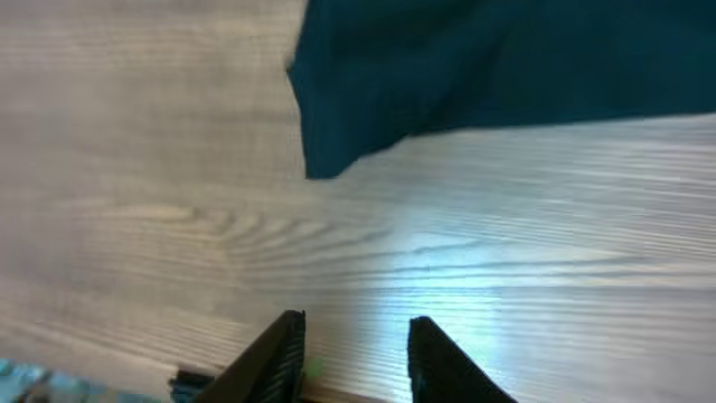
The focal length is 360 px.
how far should the hand go to the side and up or down to be in front of the dark fabric at <411, 66>
[a] left 3.4 centimetres, then down 4.7 centimetres
[b] right 3.4 centimetres, then up 4.7 centimetres
[c] left 3.4 centimetres, then up 4.7 centimetres
[d] right 3.4 centimetres, then down 4.7 centimetres
b
Measured only along the gripper's pointing direction, how far away from the fingertips is the dark fabric at <411, 66>?
[a] 11.7 centimetres
[b] 18.3 centimetres
[c] 7.5 centimetres
b
